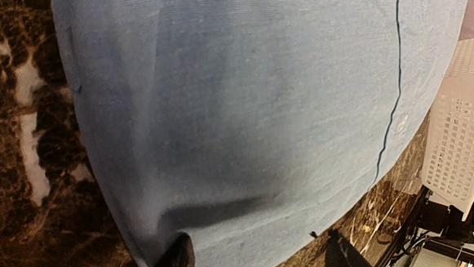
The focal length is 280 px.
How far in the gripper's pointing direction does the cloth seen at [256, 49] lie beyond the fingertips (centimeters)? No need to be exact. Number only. 3
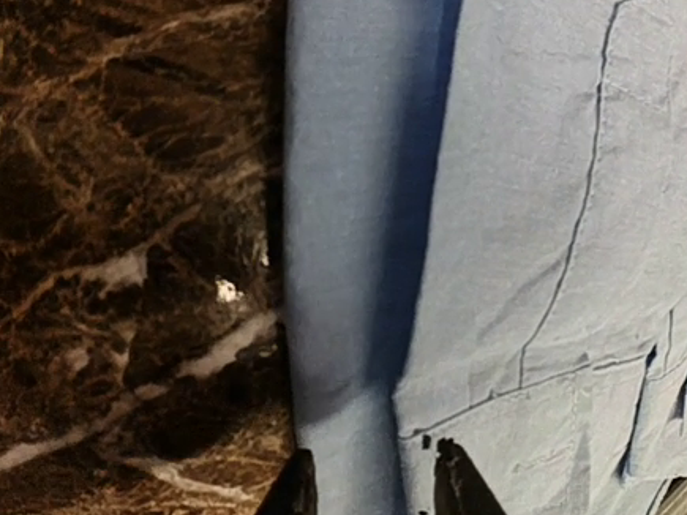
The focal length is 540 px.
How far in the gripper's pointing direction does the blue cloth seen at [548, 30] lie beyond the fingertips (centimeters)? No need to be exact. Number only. 5
